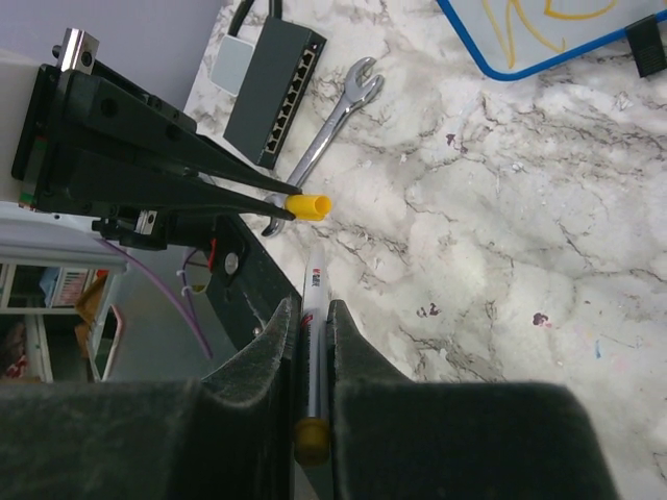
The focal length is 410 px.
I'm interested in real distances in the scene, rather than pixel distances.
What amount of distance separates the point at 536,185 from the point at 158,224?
0.408 meters

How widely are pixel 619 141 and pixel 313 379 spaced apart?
0.244 m

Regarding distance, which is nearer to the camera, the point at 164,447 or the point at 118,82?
the point at 164,447

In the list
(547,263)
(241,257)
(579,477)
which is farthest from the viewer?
(241,257)

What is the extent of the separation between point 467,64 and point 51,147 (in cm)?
28.7

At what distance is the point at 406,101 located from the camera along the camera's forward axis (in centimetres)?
35.7

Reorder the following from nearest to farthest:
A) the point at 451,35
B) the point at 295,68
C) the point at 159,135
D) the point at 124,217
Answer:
the point at 159,135, the point at 124,217, the point at 451,35, the point at 295,68

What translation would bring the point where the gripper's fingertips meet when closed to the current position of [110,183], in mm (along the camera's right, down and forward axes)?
(-95, -50, 32)

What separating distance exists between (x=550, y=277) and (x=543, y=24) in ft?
0.498

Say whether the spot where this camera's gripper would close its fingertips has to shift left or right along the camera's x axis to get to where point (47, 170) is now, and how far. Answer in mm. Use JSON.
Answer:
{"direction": "left", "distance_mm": 113}

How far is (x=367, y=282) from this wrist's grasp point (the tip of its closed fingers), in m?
0.223

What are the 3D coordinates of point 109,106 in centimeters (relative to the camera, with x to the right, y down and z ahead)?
(-9.7, -6.3, 17.4)

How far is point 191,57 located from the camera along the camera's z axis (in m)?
0.695

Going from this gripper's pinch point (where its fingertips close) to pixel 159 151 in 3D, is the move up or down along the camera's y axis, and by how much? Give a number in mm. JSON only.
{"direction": "up", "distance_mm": 68}

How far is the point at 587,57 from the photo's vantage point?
0.842 feet

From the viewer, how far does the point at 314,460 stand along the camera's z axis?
85 mm

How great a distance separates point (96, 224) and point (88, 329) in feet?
6.864

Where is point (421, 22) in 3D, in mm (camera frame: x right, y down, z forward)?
(74, -201, 353)

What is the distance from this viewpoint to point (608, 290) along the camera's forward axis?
0.779 ft

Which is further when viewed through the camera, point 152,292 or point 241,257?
point 152,292

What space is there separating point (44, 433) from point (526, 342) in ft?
0.922

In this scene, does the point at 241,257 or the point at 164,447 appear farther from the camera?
the point at 241,257

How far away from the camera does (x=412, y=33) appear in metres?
0.360

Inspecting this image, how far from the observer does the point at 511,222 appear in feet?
0.926

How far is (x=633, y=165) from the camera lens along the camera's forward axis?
0.234 meters

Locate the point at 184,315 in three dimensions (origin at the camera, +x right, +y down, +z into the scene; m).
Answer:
(-0.223, 0.091, 0.599)

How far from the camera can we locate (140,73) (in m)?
0.668
